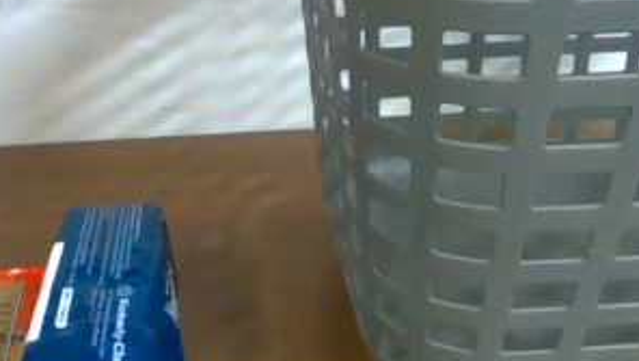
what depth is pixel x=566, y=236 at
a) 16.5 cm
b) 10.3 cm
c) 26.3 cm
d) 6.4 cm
c

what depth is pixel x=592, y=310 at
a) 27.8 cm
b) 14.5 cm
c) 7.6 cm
a

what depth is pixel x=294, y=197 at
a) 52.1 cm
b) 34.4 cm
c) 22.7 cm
a

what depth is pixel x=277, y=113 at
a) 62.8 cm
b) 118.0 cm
a

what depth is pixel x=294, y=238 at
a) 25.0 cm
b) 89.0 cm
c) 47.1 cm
c

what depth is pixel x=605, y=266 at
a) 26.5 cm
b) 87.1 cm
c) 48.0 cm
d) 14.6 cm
a

